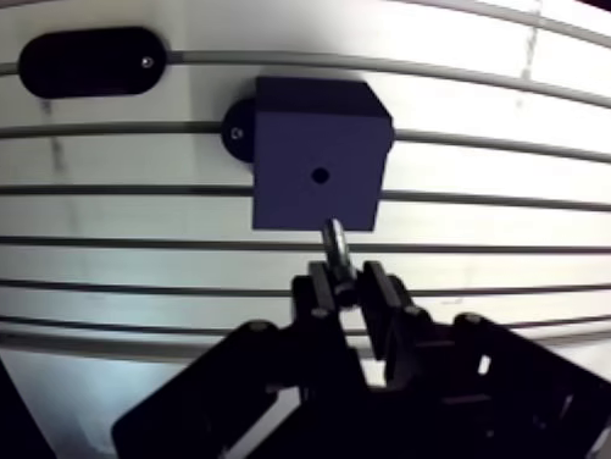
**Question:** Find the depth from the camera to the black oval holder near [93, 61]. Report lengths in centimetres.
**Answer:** 26.4

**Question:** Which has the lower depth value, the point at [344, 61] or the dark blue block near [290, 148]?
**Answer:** dark blue block near [290, 148]

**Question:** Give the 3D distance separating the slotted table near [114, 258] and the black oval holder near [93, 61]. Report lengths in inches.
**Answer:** 6.7

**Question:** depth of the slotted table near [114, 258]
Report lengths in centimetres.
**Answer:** 36.6

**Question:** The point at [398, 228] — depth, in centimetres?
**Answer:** 37.6

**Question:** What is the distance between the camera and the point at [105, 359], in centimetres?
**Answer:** 41.8

